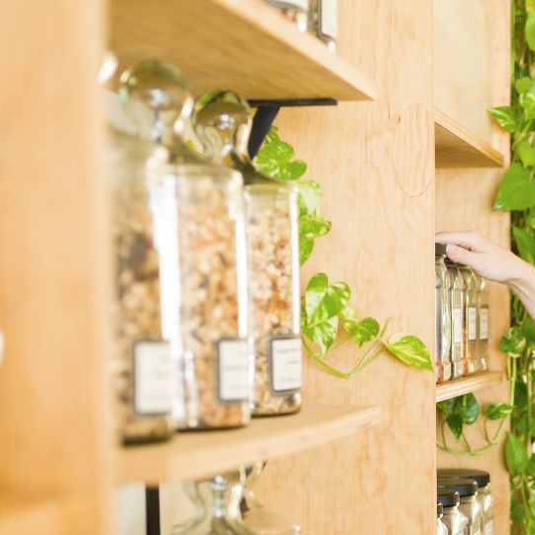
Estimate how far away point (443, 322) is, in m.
1.829
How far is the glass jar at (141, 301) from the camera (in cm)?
82.4
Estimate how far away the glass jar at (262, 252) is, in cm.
109.2
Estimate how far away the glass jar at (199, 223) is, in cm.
94.3
